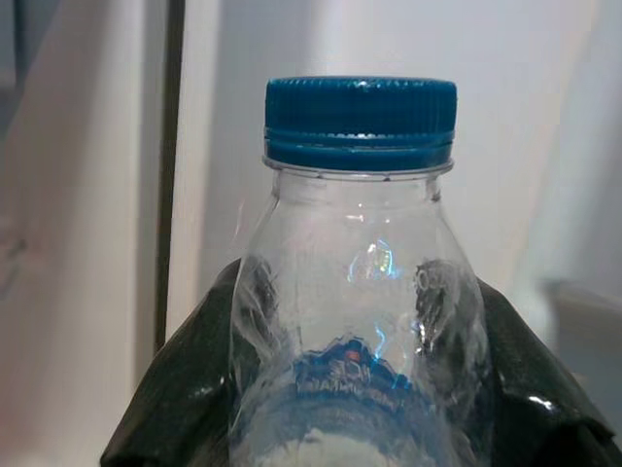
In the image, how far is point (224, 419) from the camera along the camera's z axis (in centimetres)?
6.2

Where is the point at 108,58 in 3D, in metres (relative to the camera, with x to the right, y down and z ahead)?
(-0.106, -0.090, 0.202)

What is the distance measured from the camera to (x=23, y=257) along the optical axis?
0.881 ft

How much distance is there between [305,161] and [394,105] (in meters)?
0.016

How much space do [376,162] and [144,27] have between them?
0.599 feet

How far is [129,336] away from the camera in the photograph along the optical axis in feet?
0.775

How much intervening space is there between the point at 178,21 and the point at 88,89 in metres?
0.064

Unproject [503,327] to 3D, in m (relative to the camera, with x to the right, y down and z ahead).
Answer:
(0.032, 0.016, 0.067)

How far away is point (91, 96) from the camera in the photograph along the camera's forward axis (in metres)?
0.212

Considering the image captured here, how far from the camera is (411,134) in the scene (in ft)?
0.198

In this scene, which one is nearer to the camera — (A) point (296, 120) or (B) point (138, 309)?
(A) point (296, 120)

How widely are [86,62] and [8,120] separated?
0.262ft

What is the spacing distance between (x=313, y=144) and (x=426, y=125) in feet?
0.058

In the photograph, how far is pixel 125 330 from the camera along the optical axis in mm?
237

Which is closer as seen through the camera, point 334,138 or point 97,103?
point 334,138

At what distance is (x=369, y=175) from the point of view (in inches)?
2.52

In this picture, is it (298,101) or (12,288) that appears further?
(12,288)

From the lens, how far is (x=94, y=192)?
0.226 metres

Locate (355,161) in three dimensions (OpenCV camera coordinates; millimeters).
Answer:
(6, -11, 62)

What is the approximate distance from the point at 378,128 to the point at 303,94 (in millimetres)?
13

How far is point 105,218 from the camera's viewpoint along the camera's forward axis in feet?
0.744
